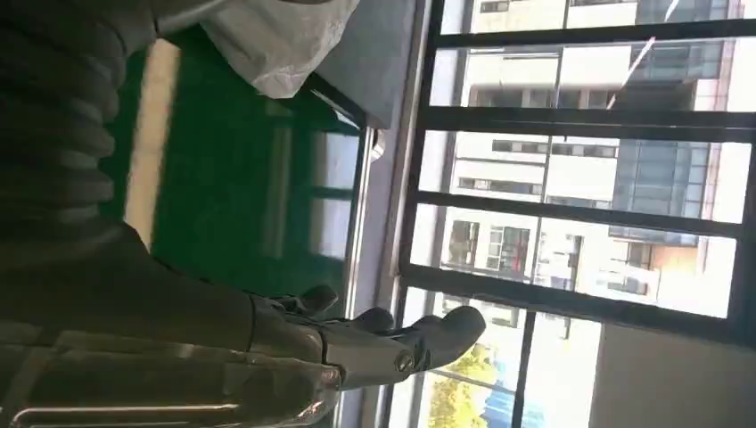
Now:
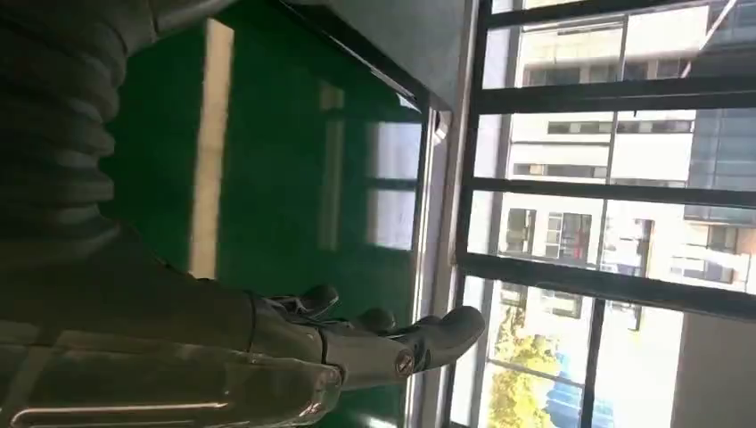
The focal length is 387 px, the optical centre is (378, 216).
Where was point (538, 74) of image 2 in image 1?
[484, 94]
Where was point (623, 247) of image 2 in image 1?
[556, 260]
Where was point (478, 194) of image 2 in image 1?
[422, 207]
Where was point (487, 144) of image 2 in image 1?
[432, 159]
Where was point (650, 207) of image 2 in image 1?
[579, 225]
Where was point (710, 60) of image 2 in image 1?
[631, 94]
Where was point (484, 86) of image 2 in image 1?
[431, 103]
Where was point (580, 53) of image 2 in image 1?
[522, 78]
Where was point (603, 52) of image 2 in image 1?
[543, 78]
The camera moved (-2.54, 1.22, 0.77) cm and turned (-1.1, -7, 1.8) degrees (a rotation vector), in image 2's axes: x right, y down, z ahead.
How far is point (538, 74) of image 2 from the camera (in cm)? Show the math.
Match in image 1: (484, 94)
Lens distortion: small
With the camera's turn undone = (484, 94) rotated by (1.1, 7, -1.8) degrees = (533, 76)
Disparity in x = 533 - 538 = -5 px, too small to triangulate
Depth ≈ 169.1 cm
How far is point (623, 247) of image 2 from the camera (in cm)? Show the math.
Match in image 1: (556, 260)
Lens distortion: small
With the camera's turn undone = (556, 260) rotated by (1.1, 7, -1.8) degrees = (618, 248)
Disparity in x = 618 - 623 = -5 px, too small to triangulate
Depth ≈ 152.5 cm
